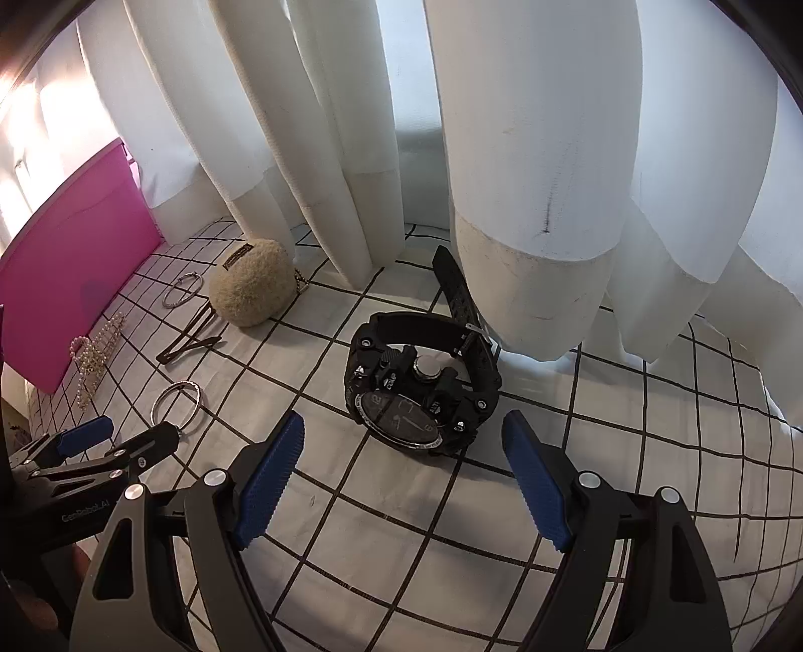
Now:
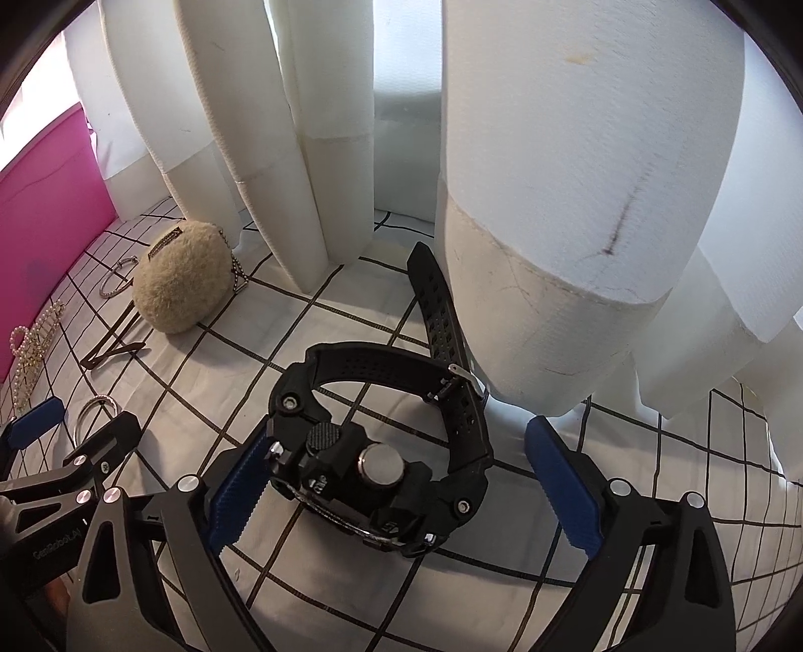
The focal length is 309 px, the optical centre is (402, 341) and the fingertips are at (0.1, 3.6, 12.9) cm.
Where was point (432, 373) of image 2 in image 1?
[455, 331]
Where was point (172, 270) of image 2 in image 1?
[251, 274]
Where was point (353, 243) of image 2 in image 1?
[390, 251]
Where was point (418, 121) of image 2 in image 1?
[429, 152]
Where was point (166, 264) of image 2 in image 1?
[245, 271]
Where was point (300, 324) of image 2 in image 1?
[355, 311]
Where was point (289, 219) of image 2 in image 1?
[343, 234]
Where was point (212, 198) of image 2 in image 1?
[270, 221]
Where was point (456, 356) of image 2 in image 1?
[471, 320]
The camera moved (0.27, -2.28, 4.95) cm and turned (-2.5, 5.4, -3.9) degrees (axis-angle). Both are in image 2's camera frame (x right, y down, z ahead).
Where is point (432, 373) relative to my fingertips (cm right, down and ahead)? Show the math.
Match in image 1: (455, 331)
Lens distortion: small
Corrected for the turn = (455, 331) rotated by (2.5, -5.4, 3.9) degrees = (427, 320)
Parallax in y = 320 - 373 = -53 px
Pixels from centre = 320 - 341 = -21 px
Depth = (focal length * move down - pixels from centre * move ahead) / parallax = (309 * (-2.28) - (-21) * 4.95) / (-53) = (-704.52 - (-103.95)) / (-53) = -600.57 / (-53) = 11.3 cm
Right of the camera = (x - centre x) * depth / focal length = (432 - 402) * 11.3 / 309 = 1.1 cm
Down from the camera = (y - centre y) * depth / focal length = (373 - 341) * 11.3 / 309 = 1.2 cm
Offset = (right, down, depth) - fingertips = (1.1, 1.2, 11.3) - (0.1, 3.6, 12.9) = (1.0, -2.4, -1.6) cm
Would closing now pinch that exact spot? no
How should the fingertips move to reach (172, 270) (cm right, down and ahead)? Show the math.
Match in image 1: (251, 274)
Lens distortion: too large to triangulate
Depth by eye: about 11.8 cm
Right of the camera: about -11.3 cm
Down from the camera: about -3.5 cm
Offset = (right, down, depth) - fingertips = (-11.3, -3.5, 11.8) - (0.1, 3.6, 12.9) = (-11.4, -7.1, -1.1) cm
Would closing now pinch that exact spot? no
